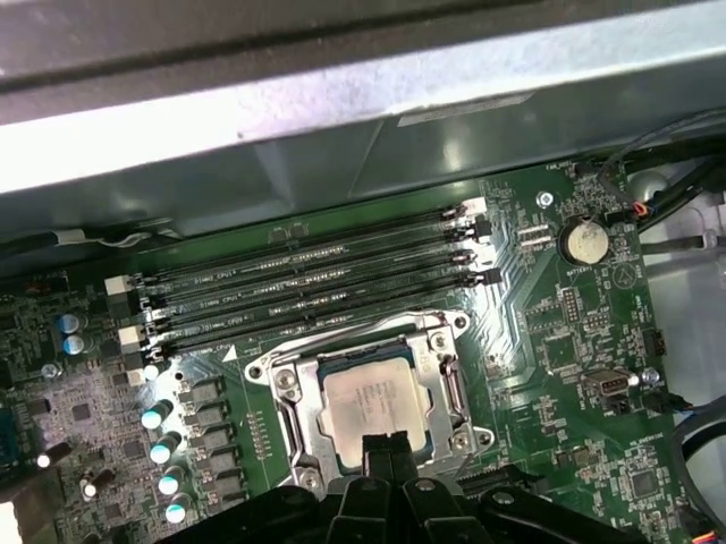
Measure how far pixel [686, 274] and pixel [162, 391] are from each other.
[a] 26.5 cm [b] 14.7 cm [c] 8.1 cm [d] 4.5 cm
[a] 26.5 cm
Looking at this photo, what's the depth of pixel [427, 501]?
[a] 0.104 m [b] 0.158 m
[a] 0.104 m
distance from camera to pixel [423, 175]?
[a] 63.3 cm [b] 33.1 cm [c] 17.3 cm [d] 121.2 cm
[c] 17.3 cm
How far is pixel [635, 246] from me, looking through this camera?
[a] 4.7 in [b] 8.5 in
[b] 8.5 in
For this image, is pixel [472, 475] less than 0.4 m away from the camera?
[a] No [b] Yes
[b] Yes
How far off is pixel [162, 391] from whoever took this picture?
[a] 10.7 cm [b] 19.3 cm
[b] 19.3 cm
